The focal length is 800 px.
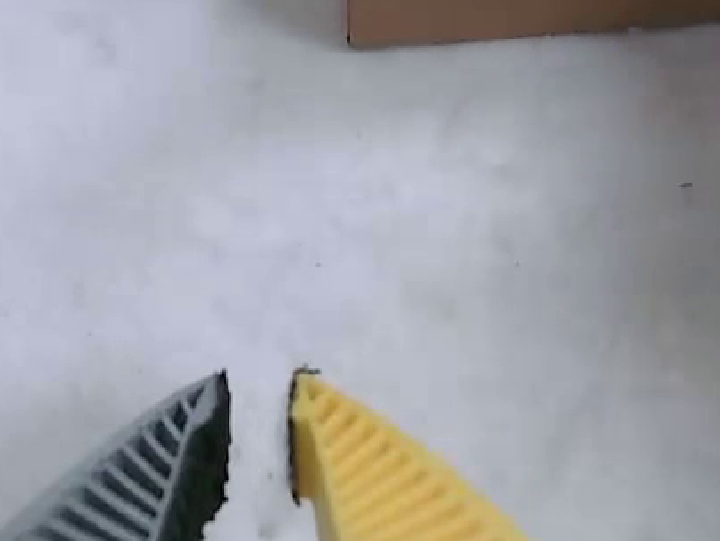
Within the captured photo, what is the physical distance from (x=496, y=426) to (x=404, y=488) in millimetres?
75

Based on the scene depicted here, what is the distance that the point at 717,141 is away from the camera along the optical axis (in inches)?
8.26

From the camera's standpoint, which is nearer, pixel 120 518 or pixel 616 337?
pixel 120 518

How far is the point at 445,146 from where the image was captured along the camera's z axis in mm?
208

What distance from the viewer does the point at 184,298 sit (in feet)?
0.618

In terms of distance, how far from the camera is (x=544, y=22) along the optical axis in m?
0.218

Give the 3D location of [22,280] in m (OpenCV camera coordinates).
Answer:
(-0.082, 0.002, 0.189)

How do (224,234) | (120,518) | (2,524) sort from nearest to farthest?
(120,518) < (2,524) < (224,234)

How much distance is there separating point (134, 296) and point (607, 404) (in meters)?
0.109

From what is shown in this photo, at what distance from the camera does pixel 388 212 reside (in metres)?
0.199

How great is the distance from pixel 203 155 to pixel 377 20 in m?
0.059

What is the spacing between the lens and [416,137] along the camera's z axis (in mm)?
209

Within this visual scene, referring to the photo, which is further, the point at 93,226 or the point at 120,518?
the point at 93,226

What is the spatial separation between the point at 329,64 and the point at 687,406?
0.399 ft

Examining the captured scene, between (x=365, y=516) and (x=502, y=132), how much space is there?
132 millimetres

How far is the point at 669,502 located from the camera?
0.564 feet

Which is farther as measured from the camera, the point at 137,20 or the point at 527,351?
the point at 137,20

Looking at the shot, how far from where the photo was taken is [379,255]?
0.194 meters

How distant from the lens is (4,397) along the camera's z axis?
17.7 centimetres

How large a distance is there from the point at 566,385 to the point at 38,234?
0.131m

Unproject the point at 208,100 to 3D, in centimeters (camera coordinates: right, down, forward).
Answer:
(-4.1, -4.6, 21.3)

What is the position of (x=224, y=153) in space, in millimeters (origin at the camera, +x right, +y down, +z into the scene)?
(-35, -30, 206)

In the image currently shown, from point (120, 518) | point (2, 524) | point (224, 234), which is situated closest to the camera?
point (120, 518)
